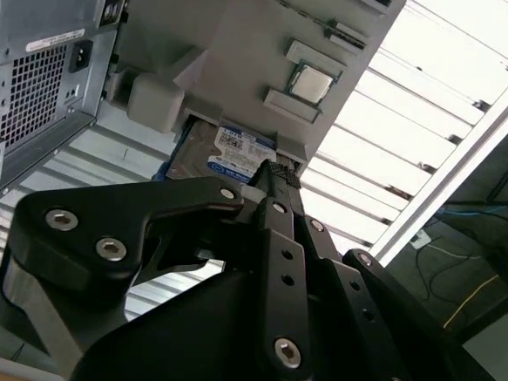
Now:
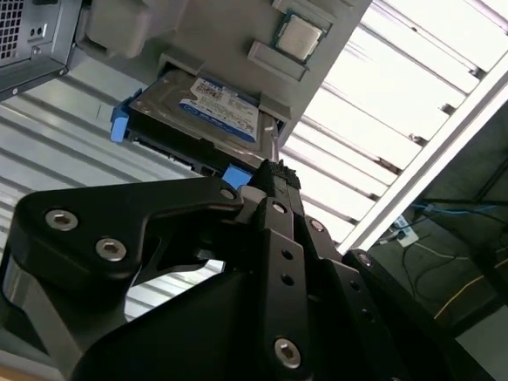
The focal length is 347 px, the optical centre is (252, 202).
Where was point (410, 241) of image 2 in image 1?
[423, 243]
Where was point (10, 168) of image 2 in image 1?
hidden
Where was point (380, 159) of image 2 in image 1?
[391, 186]
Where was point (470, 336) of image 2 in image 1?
[486, 335]
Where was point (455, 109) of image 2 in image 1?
[461, 139]
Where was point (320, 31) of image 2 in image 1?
[331, 78]
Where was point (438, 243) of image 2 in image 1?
[451, 244]
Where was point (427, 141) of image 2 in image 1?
[436, 169]
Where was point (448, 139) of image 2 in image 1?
[456, 167]
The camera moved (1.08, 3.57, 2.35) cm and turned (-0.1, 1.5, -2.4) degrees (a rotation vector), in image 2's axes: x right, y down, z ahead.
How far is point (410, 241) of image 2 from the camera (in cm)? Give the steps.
Match in image 1: (423, 243)
Lens distortion: small
With the camera's turn undone = (423, 243) rotated by (0.1, -1.5, 2.4) degrees = (410, 249)
Parallax in y = 249 - 241 = 8 px, too small to triangulate
Depth ≈ 142.3 cm
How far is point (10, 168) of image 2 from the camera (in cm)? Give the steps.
Match in image 1: hidden, so can't triangulate
Depth ≈ 40.7 cm
